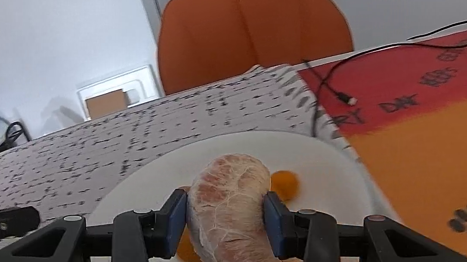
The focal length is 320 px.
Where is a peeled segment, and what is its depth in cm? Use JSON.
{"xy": [229, 237], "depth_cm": 11.4}
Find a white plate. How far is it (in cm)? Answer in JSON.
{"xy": [334, 184], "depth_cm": 20.8}
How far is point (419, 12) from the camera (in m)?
0.79
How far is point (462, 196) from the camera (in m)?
0.20
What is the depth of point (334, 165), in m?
0.22
